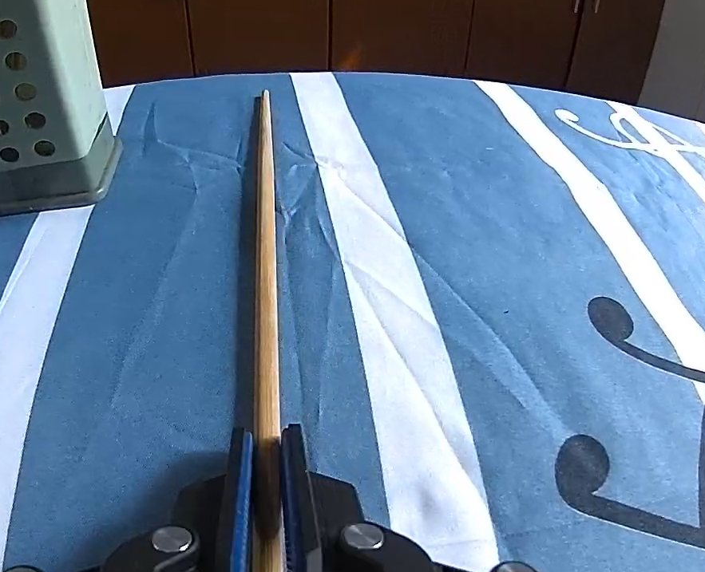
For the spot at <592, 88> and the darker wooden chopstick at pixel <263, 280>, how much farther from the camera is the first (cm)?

Something like 131.2 cm.

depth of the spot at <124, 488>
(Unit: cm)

I'd say 11.2 cm.

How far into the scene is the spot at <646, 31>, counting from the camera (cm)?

The spot at <646, 31> sits about 131.5 cm away.

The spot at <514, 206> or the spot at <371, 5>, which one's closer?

The spot at <514, 206> is closest.

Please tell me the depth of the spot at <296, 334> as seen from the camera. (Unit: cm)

15.6 cm, roughly.

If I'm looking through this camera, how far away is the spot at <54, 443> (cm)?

I'd estimate 11.7 cm.

